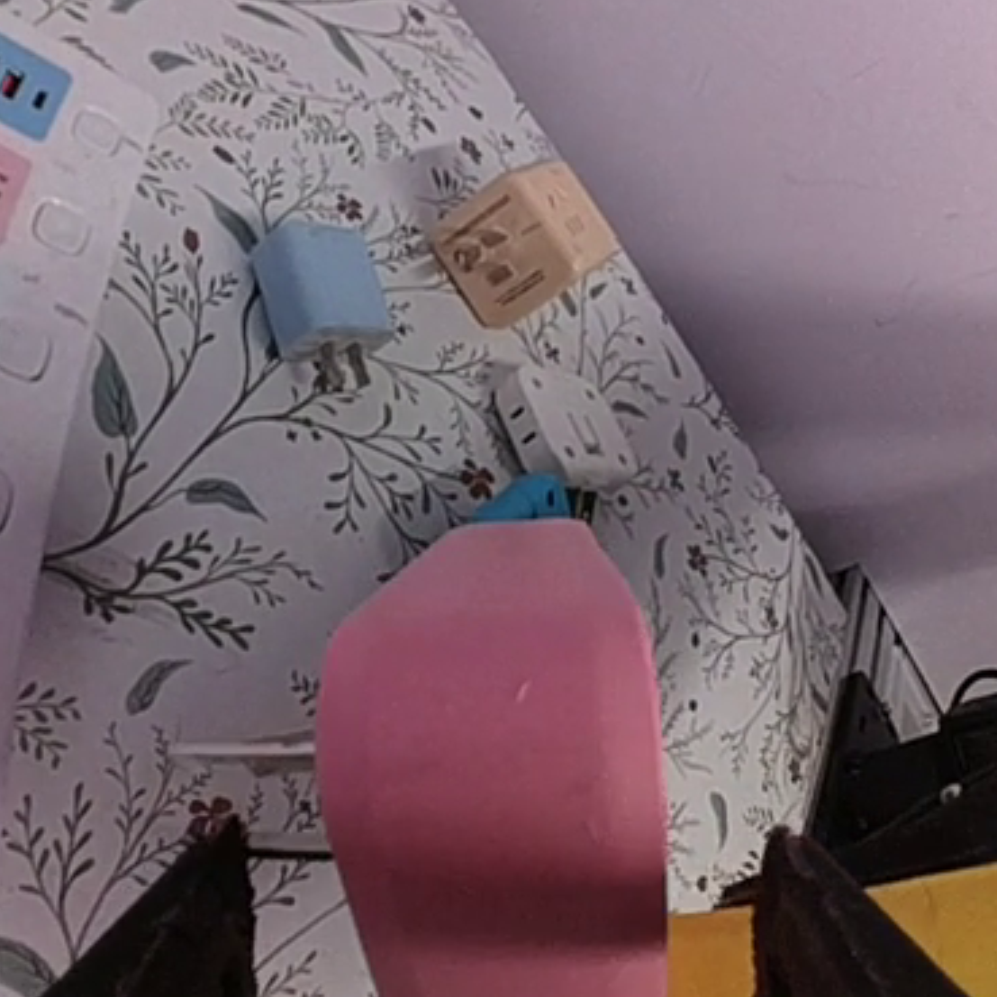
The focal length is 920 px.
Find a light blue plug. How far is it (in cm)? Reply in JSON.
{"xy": [314, 271], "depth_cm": 30.3}
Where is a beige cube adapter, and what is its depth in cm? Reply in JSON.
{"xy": [530, 231], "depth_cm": 38.5}
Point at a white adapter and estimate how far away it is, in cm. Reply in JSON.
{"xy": [560, 425], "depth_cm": 38.7}
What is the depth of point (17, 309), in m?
0.20
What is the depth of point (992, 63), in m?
0.49
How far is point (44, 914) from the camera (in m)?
0.17
